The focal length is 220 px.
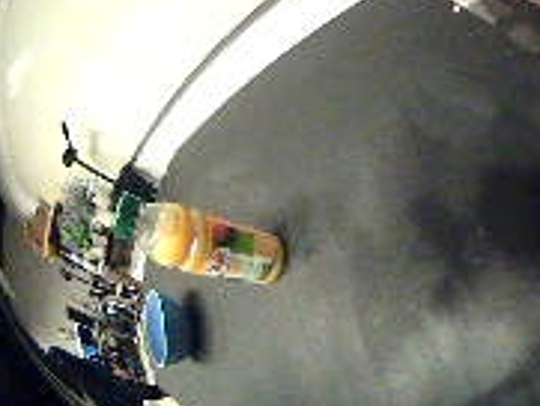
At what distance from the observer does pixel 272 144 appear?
0.443 m

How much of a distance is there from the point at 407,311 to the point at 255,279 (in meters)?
0.176

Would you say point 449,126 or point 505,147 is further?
point 449,126

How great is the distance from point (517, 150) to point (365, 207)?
177 mm

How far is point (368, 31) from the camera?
358 mm

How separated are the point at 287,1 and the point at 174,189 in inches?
27.37

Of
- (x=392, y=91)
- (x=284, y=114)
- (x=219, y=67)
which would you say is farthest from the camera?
(x=219, y=67)

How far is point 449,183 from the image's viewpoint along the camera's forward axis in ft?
0.587

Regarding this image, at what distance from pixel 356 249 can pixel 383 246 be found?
0.104 ft

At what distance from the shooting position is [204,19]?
1.830 ft

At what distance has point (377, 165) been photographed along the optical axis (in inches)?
9.95

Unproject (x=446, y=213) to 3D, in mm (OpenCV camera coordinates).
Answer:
(160, 22, 176)

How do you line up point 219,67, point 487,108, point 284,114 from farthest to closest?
point 219,67 > point 284,114 > point 487,108

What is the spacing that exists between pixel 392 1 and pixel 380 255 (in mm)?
563

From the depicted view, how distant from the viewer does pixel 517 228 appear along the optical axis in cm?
12.0

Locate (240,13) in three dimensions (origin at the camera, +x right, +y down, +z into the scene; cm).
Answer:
(-13.7, -52.6, 53.6)

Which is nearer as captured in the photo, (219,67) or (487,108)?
(487,108)

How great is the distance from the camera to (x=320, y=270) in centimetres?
27.3

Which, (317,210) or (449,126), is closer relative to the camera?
(449,126)

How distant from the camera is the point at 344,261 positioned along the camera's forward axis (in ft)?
0.827

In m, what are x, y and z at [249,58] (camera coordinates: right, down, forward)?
(-0.101, -0.461, 0.676)

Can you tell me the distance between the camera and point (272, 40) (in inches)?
24.06

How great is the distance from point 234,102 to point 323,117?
0.471 m
